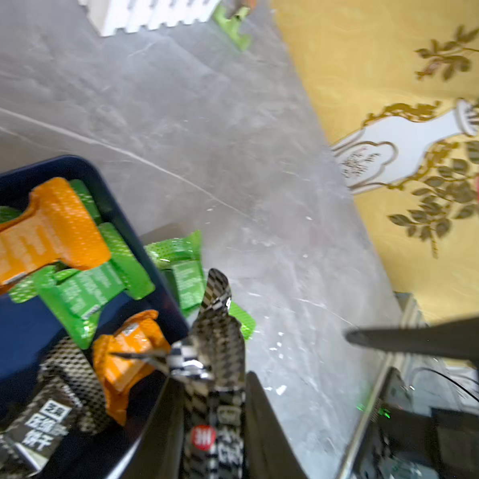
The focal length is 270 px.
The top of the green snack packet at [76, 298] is 23 millimetres above the table.
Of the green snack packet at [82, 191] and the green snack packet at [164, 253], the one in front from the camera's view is the green snack packet at [82, 191].
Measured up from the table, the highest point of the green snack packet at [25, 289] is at 18 millimetres.
